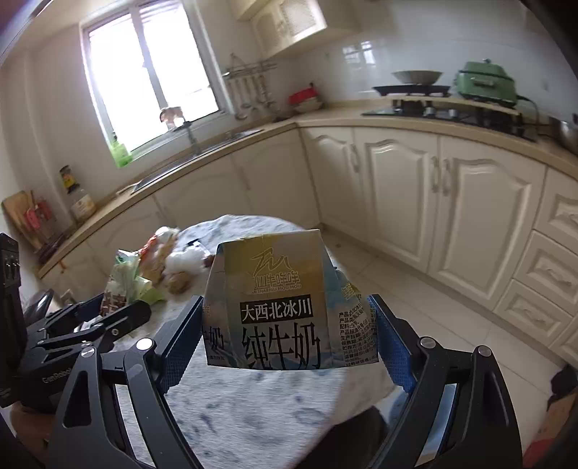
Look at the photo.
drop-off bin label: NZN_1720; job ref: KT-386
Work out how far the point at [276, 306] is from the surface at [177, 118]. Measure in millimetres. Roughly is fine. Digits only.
1477
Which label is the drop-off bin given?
The drop-off bin's label is NZN_1720.
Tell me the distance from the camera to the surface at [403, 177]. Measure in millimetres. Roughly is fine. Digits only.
789
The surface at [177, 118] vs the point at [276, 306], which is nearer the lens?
point at [276, 306]
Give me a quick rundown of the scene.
It's a kitchen with pale panelled cabinets, a wood-toned worktop running round the corner and a bright window on the left. In the foreground, black gripper fingers hold a shiny printed packet over a marble-look table. More packets and bagged items are piled on the table's far end.
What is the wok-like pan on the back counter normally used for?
It's for cooking food on a stove, such as stir-frying.
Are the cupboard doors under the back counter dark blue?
No, those doors are white or cream.
